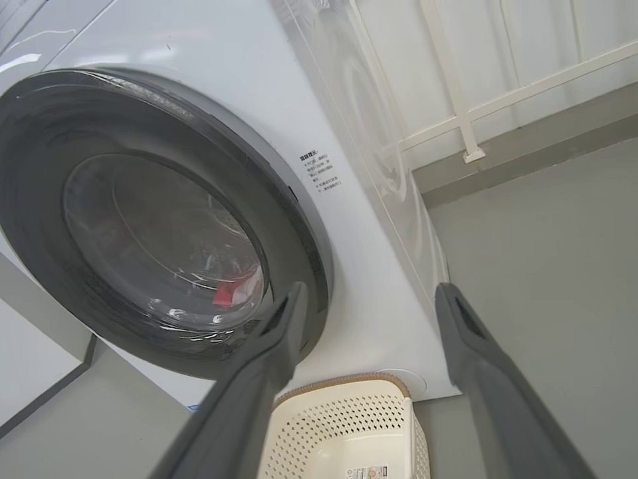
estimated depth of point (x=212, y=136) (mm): 319
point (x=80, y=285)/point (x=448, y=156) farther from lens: point (x=448, y=156)
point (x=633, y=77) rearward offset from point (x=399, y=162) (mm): 311
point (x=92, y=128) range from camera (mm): 364
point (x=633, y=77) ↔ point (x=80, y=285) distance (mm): 1587
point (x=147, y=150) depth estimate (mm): 371
